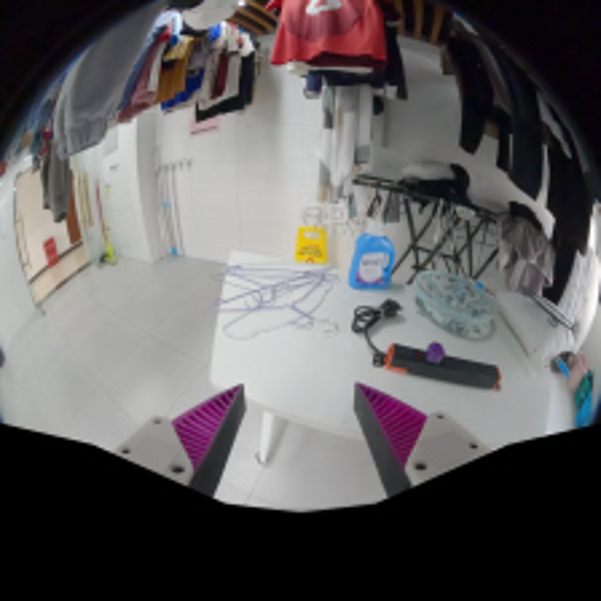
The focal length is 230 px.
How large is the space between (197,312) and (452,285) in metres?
1.772

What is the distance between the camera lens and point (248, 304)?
2.195 ft

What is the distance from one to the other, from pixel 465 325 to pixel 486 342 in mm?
105

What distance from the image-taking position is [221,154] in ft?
5.611

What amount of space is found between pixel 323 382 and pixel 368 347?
157 mm

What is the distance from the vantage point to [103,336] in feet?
4.692

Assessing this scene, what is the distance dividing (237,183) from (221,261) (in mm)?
885

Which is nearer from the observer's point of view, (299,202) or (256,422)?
(256,422)

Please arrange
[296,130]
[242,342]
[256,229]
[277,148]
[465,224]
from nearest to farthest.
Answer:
1. [242,342]
2. [465,224]
3. [296,130]
4. [277,148]
5. [256,229]

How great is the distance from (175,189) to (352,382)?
249.8 centimetres

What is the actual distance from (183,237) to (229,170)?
0.993m

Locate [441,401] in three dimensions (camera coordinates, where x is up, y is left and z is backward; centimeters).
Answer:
(-22.0, -30.4, -40.4)

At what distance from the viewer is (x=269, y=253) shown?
7.195 feet

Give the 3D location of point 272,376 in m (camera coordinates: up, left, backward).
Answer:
(-0.160, 0.059, -0.464)

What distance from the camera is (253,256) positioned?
96.0cm

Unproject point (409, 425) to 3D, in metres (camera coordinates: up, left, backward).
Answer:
(-0.063, -0.055, -0.096)

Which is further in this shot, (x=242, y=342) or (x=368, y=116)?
(x=368, y=116)

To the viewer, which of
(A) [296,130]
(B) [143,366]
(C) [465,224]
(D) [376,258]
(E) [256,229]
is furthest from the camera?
(E) [256,229]

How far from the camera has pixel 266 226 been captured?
2036mm

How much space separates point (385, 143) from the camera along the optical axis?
127.5 centimetres

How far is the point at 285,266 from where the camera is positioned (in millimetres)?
883

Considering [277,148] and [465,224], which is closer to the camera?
[465,224]

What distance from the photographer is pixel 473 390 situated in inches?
16.31
